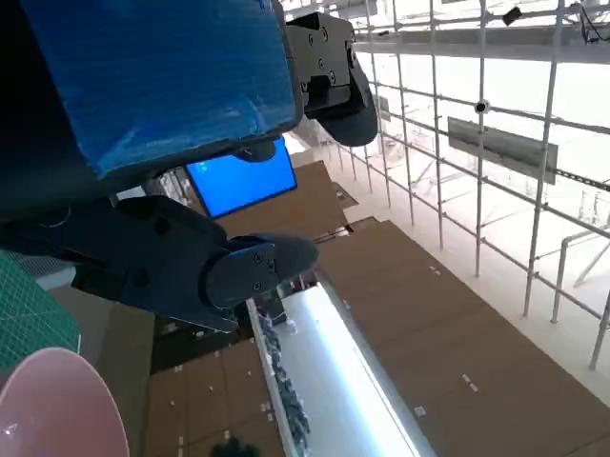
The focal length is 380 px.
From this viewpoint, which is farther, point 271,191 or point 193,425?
point 193,425

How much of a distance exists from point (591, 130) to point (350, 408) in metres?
2.429

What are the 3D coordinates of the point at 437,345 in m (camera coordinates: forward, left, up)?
(2.519, -0.902, -0.774)

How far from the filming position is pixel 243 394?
242.9cm

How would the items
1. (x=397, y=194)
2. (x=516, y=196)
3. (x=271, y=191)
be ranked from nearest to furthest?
1. (x=271, y=191)
2. (x=516, y=196)
3. (x=397, y=194)

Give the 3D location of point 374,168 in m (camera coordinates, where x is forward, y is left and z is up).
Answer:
(4.979, -0.935, 0.825)

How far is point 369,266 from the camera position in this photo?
3.327 metres

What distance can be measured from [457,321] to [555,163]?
4.550ft

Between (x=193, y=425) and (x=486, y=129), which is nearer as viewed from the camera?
(x=193, y=425)

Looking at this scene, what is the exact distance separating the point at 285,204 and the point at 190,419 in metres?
2.064

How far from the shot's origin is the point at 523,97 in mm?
2836

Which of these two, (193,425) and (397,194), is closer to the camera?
(193,425)

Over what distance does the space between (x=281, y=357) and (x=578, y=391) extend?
6.167 ft

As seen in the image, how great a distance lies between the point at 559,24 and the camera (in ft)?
7.283

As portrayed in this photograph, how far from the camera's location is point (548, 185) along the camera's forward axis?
2896 millimetres

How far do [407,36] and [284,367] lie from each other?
330.8 cm

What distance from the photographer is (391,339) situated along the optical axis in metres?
2.632

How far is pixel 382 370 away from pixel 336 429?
46.7 centimetres

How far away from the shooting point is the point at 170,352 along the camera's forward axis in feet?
9.107

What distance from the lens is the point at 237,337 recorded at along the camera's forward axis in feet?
9.298

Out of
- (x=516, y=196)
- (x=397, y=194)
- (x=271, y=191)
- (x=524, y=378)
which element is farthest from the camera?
(x=397, y=194)

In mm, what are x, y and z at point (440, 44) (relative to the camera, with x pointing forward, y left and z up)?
(3296, -1218, 1661)

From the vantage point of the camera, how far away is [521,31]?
99.69 inches
